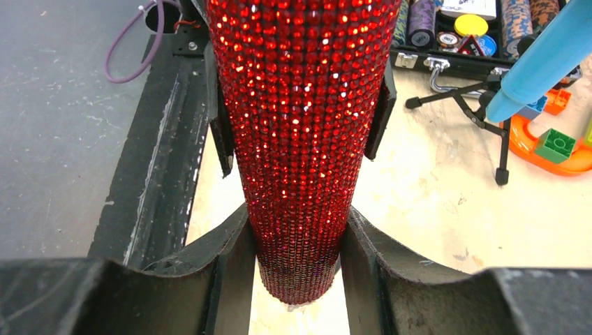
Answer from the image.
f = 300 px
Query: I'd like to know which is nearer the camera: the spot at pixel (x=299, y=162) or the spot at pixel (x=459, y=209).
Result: spot at pixel (x=299, y=162)
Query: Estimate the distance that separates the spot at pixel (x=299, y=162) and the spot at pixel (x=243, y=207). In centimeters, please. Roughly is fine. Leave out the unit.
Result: 6
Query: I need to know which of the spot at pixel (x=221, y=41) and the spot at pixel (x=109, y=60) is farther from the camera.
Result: spot at pixel (x=109, y=60)
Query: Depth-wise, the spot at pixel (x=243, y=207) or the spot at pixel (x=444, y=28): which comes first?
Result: spot at pixel (x=243, y=207)
